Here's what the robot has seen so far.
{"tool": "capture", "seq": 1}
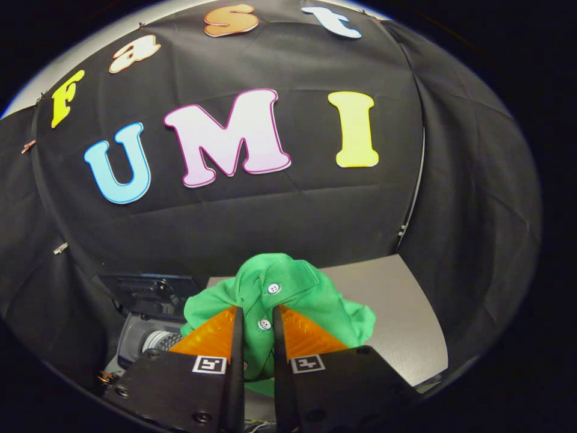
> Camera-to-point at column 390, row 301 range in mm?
291 mm
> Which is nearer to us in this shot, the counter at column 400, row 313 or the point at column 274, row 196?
The counter at column 400, row 313
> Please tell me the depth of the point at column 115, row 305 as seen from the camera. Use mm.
812 mm
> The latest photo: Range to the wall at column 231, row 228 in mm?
723 mm
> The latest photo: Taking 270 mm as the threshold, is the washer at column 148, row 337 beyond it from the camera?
Yep
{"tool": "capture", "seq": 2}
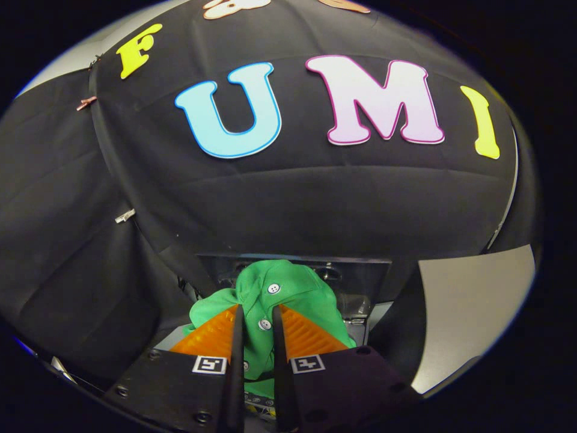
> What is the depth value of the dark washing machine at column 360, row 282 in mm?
331 mm
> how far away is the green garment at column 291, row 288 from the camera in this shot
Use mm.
145 mm
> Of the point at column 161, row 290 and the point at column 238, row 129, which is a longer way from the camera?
The point at column 161, row 290
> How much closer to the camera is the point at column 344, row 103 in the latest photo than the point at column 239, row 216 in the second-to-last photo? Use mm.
267 mm
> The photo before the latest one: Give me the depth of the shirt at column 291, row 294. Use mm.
141 mm
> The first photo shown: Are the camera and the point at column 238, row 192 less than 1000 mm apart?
Yep
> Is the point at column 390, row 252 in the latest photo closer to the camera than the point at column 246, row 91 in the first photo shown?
Nope
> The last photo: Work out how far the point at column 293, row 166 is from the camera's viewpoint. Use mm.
578 mm
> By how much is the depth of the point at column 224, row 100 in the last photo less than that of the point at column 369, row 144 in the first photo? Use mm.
156 mm
